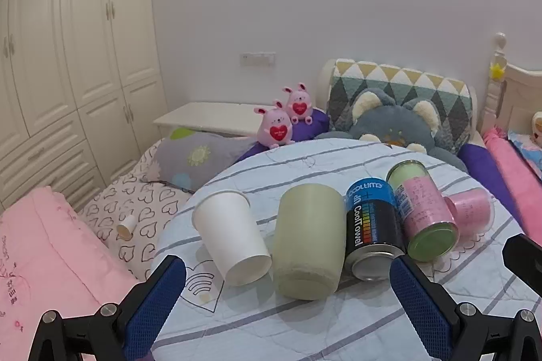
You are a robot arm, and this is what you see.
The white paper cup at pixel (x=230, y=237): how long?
102 mm

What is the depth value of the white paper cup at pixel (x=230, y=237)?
230 mm

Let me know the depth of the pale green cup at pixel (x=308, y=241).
215 mm

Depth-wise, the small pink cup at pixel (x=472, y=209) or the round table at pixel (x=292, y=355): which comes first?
the round table

